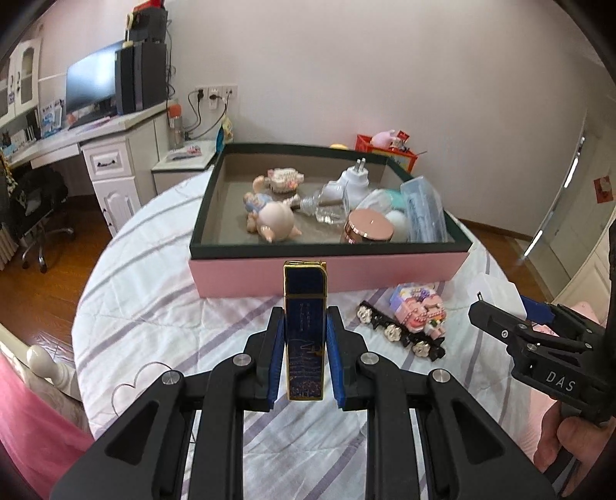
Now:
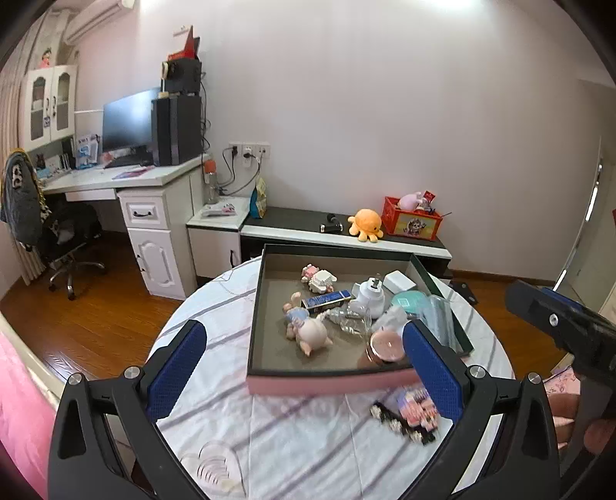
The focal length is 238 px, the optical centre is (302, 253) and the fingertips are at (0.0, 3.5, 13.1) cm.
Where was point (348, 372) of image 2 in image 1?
[325, 250]
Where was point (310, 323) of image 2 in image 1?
[273, 204]
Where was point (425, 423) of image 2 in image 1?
[430, 328]
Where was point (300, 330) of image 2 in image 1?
[261, 213]
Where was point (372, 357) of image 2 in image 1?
[353, 237]
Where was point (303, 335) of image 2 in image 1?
[265, 218]
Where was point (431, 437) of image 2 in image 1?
[439, 350]
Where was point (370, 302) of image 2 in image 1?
[349, 185]
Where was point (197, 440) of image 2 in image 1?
[133, 362]
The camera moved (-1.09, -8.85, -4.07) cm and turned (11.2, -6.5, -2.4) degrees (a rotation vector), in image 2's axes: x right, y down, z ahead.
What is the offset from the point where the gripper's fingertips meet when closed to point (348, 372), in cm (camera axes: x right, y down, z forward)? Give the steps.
Match in image 1: (325, 250)
Lens distortion: too large to triangulate
Estimated depth ≈ 21.5 cm
Right of the camera ≈ 4.7 cm
Down from the camera ≈ 12.1 cm
Offset = (right, down, depth) - fingertips = (4.7, 12.1, 21.5) - (0.0, 3.5, 13.1) = (4.7, 8.6, 8.4) cm
Between the fingers? no
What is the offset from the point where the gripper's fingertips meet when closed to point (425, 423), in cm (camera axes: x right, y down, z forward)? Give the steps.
Match in image 1: (430, 328)
Lens distortion: too large to triangulate
Estimated depth ≈ 18.9 cm
Right of the camera ≈ 13.9 cm
Down from the camera ≈ 19.2 cm
Offset = (right, down, depth) - fingertips = (13.9, 19.2, 18.9) - (0.0, 3.5, 13.1) = (13.9, 15.7, 5.8) cm
Between the fingers? no
